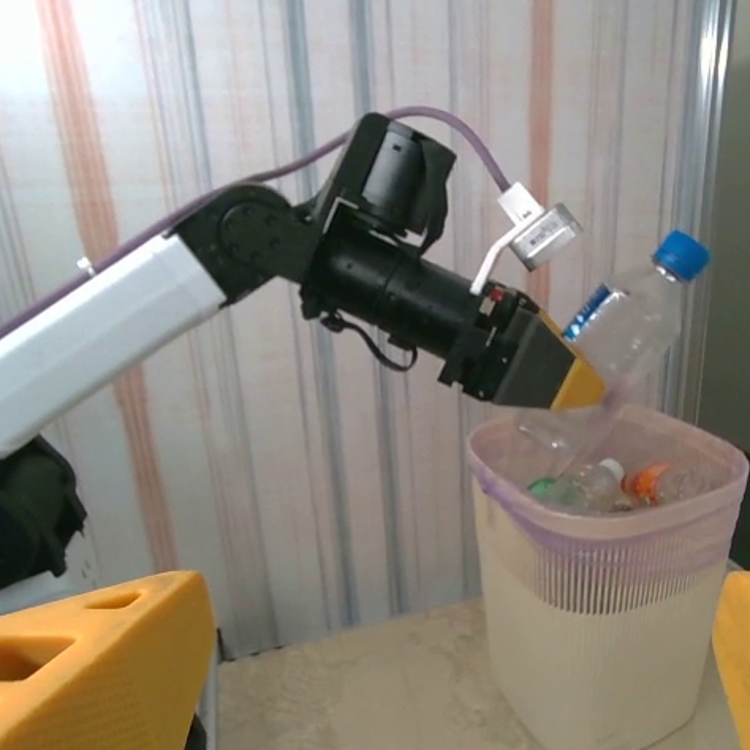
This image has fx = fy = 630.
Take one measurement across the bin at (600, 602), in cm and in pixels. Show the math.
Physical span ≈ 24.8 cm
Edges: (484, 595), (724, 572)
Span in pixels = √((724 − 484)² + (595 − 572)²) = 241 px
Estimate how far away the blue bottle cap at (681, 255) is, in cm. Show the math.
Physical span ≈ 3.0 cm
Edges: (662, 242), (701, 269)
Span in pixels = √((701 − 662)² + (269 − 242)²) = 47 px
Distance from the camera = focal length × physical span ÷ span in pixels = 630 × 3.0 ÷ 47 = 40.2 cm
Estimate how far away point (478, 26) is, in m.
0.741
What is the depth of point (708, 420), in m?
3.130
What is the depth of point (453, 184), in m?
0.782
